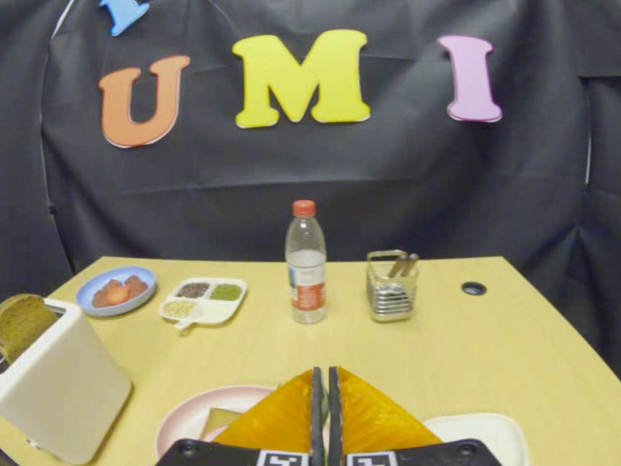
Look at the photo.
Looking at this photo, what's the depth of the white tray seen at (496, 438)? No need to be exact. 21 cm, roughly.
Looking at this photo, what's the depth of the surface at (221, 107)? No need to be exact. 77 cm, roughly.
Looking at this photo, what's the depth of the pink plate seen at (192, 421)? No need to be exact. 28 cm, roughly.
Looking at this photo, what's the depth of the surface at (203, 133)? No need to be exact. 79 cm, roughly.
